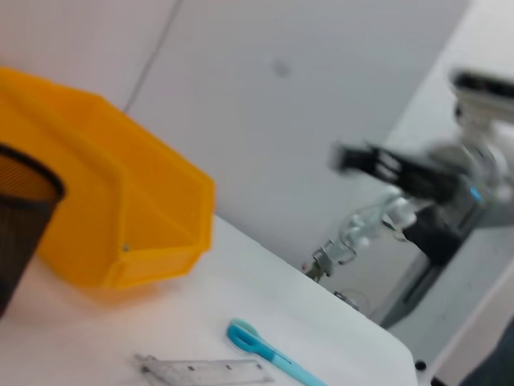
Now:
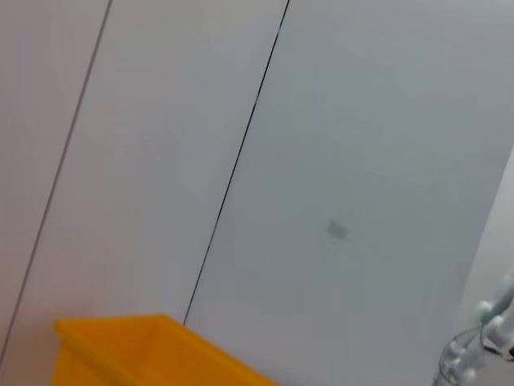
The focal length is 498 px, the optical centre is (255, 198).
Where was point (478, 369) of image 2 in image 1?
[372, 240]
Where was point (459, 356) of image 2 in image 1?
[358, 226]
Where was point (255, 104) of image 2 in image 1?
out of view
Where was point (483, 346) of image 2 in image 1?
[381, 220]
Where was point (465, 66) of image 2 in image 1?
out of view
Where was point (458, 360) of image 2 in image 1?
[357, 228]
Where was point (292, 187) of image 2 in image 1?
[249, 14]
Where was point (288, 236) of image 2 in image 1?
[235, 64]
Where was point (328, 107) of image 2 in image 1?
out of view
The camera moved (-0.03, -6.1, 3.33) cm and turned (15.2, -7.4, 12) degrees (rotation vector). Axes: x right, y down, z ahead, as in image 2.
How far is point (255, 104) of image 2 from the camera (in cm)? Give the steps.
Match in image 1: out of view, so can't triangulate
Estimated depth ≈ 83.5 cm
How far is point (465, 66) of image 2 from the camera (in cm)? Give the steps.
Match in image 1: out of view, so can't triangulate
Estimated depth ≈ 75.2 cm
